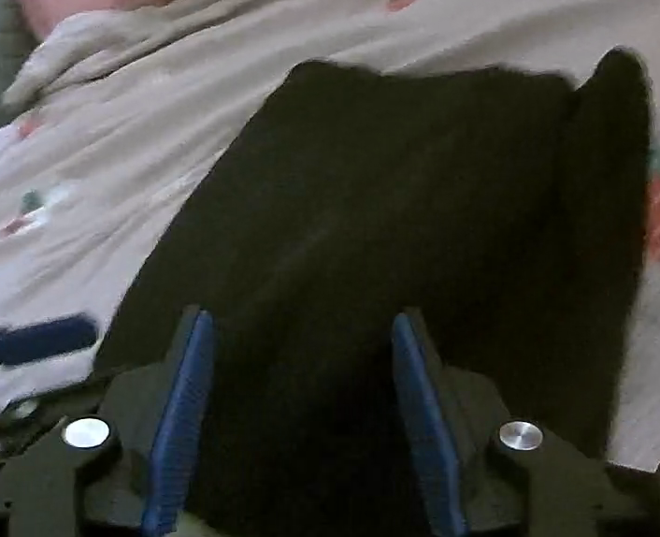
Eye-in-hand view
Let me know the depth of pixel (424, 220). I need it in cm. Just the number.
18.8
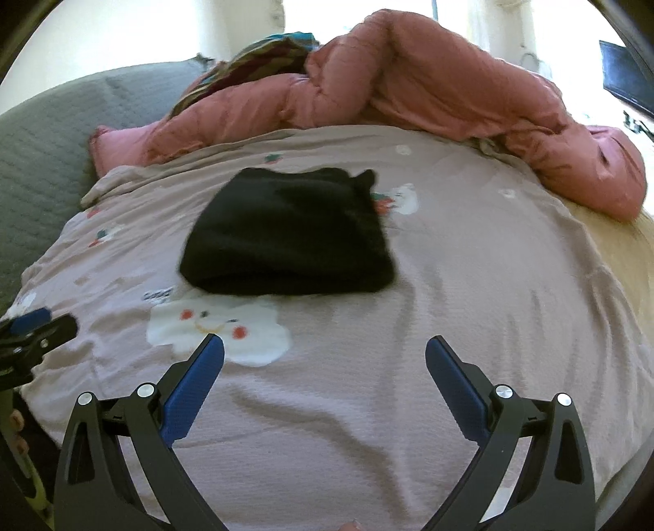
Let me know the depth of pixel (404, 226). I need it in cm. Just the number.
29.4
